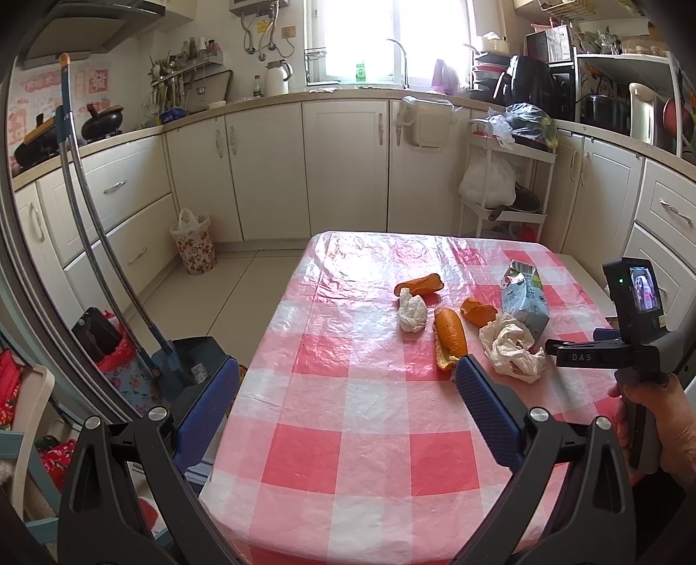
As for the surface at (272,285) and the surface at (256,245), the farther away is the surface at (256,245).
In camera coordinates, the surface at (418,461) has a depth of 6.6 inches.
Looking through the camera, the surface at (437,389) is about 8.9 inches away.
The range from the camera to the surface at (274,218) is 49.7 inches.
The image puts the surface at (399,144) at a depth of 40.3 inches.
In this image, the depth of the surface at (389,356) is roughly 10.4 inches.
